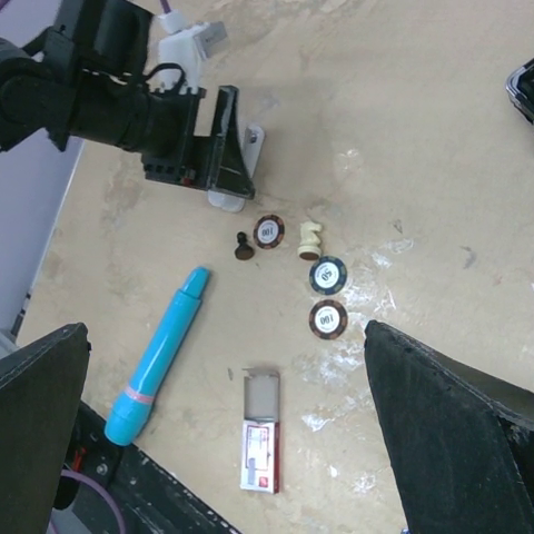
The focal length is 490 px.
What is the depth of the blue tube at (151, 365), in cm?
58.7
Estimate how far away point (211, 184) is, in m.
0.46
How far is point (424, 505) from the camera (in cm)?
10.3
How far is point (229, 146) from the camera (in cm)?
47.1
